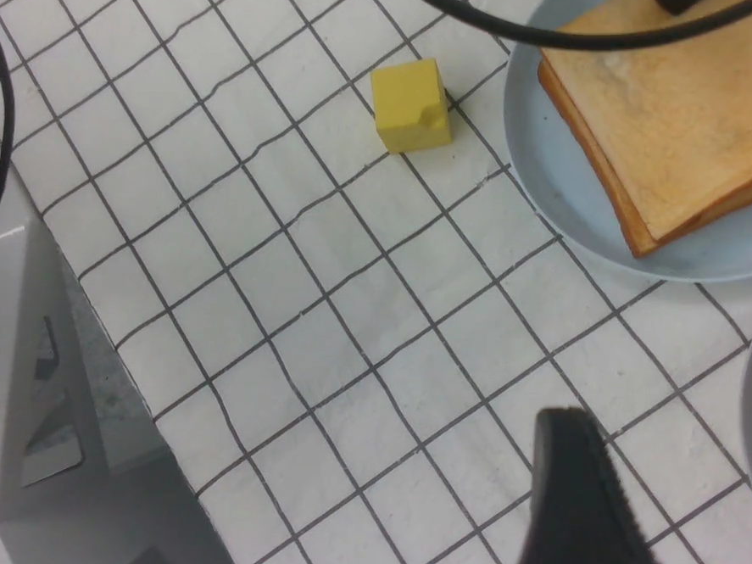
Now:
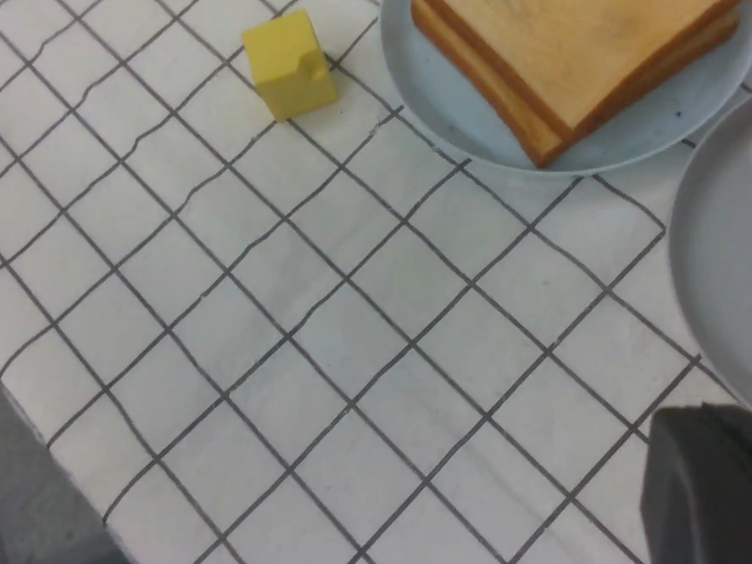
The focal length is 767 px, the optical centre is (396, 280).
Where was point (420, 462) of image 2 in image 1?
[475, 512]
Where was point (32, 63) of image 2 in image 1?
[167, 44]
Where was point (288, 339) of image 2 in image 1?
[373, 371]
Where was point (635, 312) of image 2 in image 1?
[700, 419]
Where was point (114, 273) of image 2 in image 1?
[225, 273]
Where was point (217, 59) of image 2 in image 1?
[342, 78]
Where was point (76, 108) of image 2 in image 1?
[205, 101]
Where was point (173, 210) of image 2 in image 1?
[283, 224]
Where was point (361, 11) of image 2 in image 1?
[490, 54]
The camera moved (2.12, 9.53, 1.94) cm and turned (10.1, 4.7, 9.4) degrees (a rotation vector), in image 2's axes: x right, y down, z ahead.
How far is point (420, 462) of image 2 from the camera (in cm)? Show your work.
Same point in image 1: (475, 512)
Lens distortion: small
Corrected for the turn = (475, 512) rotated by (-10.1, -4.7, -9.4) degrees = (466, 654)
Disparity in y = 654 − 462 = 192 px
Pixels from centre = 654 − 280 = 374 px
Depth = (focal length × move down − pixels from centre × move ahead) / disparity = (767 × 9.53 − 374 × 1.94) / 192 = (7309.51 − 725.56) / 192 = 6583.95 / 192 = 34.3 cm
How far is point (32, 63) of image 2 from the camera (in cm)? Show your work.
Same point in image 1: (167, 44)
Lens distortion: small
Corrected for the turn = (167, 44) rotated by (-10.1, -4.7, -9.4) degrees = (81, 225)
Disparity in y = 225 − 63 = 162 px
Pixels from centre = 225 − 280 = -55 px
Depth = (focal length × move down − pixels from centre × move ahead) / disparity = (767 × 9.53 − (-55) × 1.94) / 162 = (7309.51 − (-106.7)) / 162 = 7416.21 / 162 = 45.8 cm
